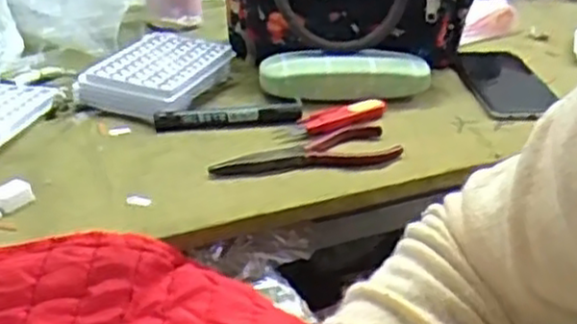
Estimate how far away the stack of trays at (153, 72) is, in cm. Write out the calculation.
Edges: (102, 112), (221, 42)
Actual span ≈ 12.9 cm
Apparent span = sqrt((221 - 102)^2 + (112 - 42)^2) = 138 px
Focal length ≈ 750 px
Distance = focal length * actual span / apparent span = 750 * 12.9 / 138 = 70.1 cm
